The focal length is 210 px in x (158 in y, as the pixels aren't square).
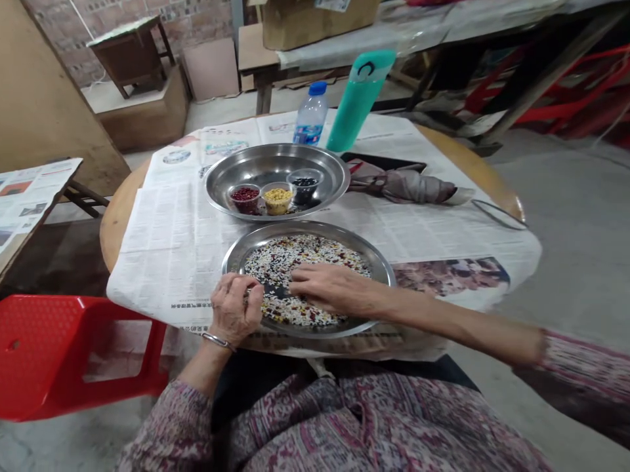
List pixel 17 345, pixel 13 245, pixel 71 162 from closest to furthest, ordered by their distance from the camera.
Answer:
pixel 17 345 < pixel 13 245 < pixel 71 162

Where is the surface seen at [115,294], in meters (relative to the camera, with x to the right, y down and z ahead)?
(-0.350, 0.149, 0.280)

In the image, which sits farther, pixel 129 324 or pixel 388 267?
pixel 129 324

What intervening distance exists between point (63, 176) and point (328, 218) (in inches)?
40.25

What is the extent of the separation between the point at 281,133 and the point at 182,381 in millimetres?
777

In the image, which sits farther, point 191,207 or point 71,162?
point 71,162

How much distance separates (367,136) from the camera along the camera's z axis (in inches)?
25.87

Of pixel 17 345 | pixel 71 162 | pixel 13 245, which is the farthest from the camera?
pixel 71 162

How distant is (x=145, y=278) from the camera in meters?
0.319

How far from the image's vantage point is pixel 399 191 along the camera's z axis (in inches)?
20.05

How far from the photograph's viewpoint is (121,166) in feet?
3.130

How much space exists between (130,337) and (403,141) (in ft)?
4.036

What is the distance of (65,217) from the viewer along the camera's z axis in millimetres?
890

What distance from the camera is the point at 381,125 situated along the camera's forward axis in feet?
2.267

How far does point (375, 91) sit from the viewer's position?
0.496m

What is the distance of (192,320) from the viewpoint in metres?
0.300

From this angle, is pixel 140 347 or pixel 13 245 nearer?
pixel 13 245

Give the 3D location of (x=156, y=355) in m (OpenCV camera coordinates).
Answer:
(-0.488, 0.541, 0.546)

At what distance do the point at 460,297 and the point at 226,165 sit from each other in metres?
0.490

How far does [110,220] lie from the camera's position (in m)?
0.385

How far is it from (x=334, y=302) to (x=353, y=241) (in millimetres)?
164

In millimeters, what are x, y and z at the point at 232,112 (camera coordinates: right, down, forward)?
(-726, -1575, 1932)

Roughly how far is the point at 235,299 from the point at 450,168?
22.36 inches
